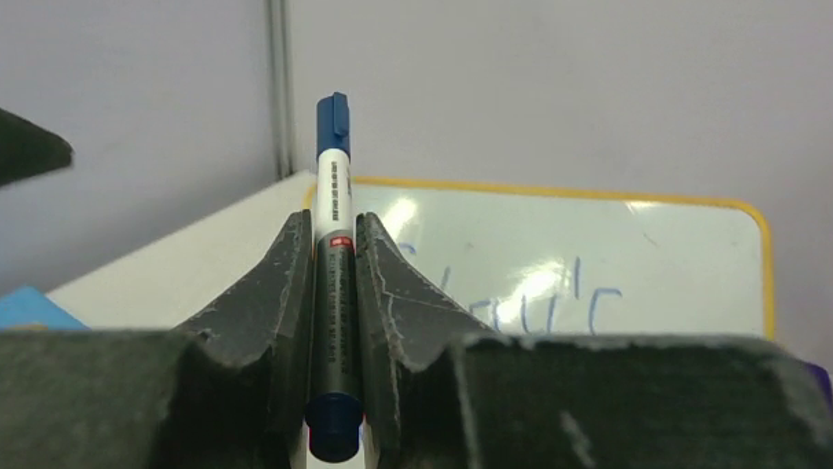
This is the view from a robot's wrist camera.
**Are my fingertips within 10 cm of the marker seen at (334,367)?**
yes

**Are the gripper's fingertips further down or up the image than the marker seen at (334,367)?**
up

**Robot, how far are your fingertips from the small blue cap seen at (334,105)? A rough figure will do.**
~7 cm

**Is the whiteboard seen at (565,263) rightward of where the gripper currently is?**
yes

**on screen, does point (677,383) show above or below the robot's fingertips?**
below

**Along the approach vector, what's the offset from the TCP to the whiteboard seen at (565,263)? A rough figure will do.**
~14 cm

